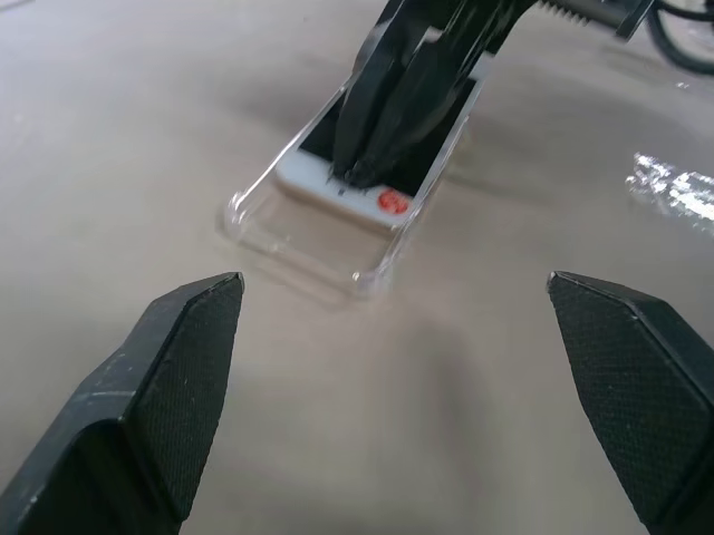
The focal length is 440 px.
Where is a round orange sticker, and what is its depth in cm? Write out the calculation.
Position in the image: (391, 201)
Edges: (379, 196), (406, 209)
Apparent size = sqrt((406 - 379)**2 + (209 - 196)**2) = 30 px
Physical size ~ 1.1 cm
Distance from the camera = focal length * physical size / apparent size = 440 * 1.1 / 30 = 16.1 cm
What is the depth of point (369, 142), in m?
0.152
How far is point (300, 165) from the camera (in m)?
0.164
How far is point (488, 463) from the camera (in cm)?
10.8
